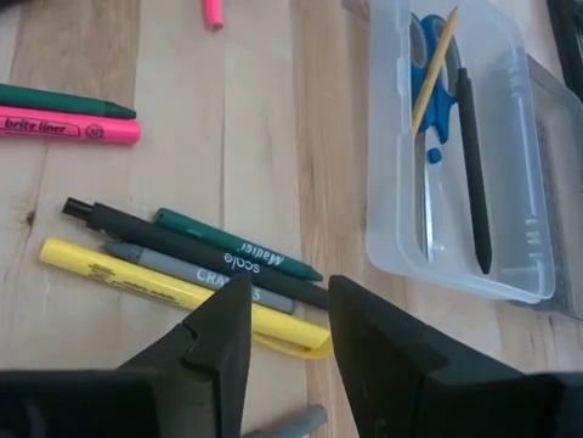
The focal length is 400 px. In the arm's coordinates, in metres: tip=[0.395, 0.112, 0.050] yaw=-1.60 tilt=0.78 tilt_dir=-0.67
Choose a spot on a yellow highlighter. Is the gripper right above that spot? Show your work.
Yellow highlighter: at (177, 298)
Where the gripper would land: (197, 298)
Gap right in the picture ≈ -0.011 m
Gap up in the picture ≈ -0.001 m
Picture right, in the arm's axes = (cos(yaw), sin(yaw)) = (cos(-1.60), sin(-1.60)) = (-0.029, -1.000)
Picture up, in the arm's axes = (-sin(yaw), cos(yaw)) = (1.000, -0.029)
Move = gap right * picture right + gap up * picture up = -0.011 * (-0.029, -1.000) + (-0.001) * (1.000, -0.029) = (-0.001, 0.011) m
Target = tip + move = (0.395, 0.112) + (-0.001, 0.011) = (0.394, 0.123) m
Distance to move = sqrt((-0.001)^2 + 0.011^2) = 0.011 m
Lined up (within 0.02 m)? 0.011 < 0.02, so yes
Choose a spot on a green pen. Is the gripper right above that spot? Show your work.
Green pen: at (214, 236)
Where the gripper would land: (197, 298)
Gap right in the picture ≈ 0.003 m
Gap up in the picture ≈ 0.025 m
Picture right, in the arm's axes = (cos(yaw), sin(yaw)) = (cos(-1.60), sin(-1.60)) = (-0.029, -1.000)
Picture up, in the arm's axes = (-sin(yaw), cos(yaw)) = (1.000, -0.029)
Move = gap right * picture right + gap up * picture up = 0.003 * (-0.029, -1.000) + 0.025 * (1.000, -0.029) = (0.025, -0.004) m
Target = tip + move = (0.395, 0.112) + (0.025, -0.004) = (0.420, 0.108) m
Distance to move = sqrt(0.025^2 + (-0.004)^2) = 0.025 m
Lined up (within 0.02 m)? 0.025 >= 0.02, so no
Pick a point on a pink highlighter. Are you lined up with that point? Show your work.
Pink highlighter: at (17, 122)
Where the gripper would land: (197, 298)
Gap right in the picture ≈ -0.074 m
Gap up in the picture ≈ 0.057 m
Picture right, in the arm's axes = (cos(yaw), sin(yaw)) = (cos(-1.60), sin(-1.60)) = (-0.029, -1.000)
Picture up, in the arm's axes = (-sin(yaw), cos(yaw)) = (1.000, -0.029)
Move = gap right * picture right + gap up * picture up = -0.074 * (-0.029, -1.000) + 0.057 * (1.000, -0.029) = (0.059, 0.072) m
Target = tip + move = (0.395, 0.112) + (0.059, 0.072) = (0.454, 0.184) m
Distance to move = sqrt(0.059^2 + 0.072^2) = 0.093 m
Lined up (within 0.02 m)? 0.093 >= 0.02, so no
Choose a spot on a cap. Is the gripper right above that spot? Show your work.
Cap: at (187, 248)
Where the gripper would land: (197, 298)
Gap right in the picture ≈ -0.009 m
Gap up in the picture ≈ 0.019 m
Picture right, in the arm's axes = (cos(yaw), sin(yaw)) = (cos(-1.60), sin(-1.60)) = (-0.029, -1.000)
Picture up, in the arm's axes = (-sin(yaw), cos(yaw)) = (1.000, -0.029)
Move = gap right * picture right + gap up * picture up = -0.009 * (-0.029, -1.000) + 0.019 * (1.000, -0.029) = (0.019, 0.008) m
Target = tip + move = (0.395, 0.112) + (0.019, 0.008) = (0.414, 0.120) m
Distance to move = sqrt(0.019^2 + 0.008^2) = 0.021 m
Lined up (within 0.02 m)? 0.021 >= 0.02, so no
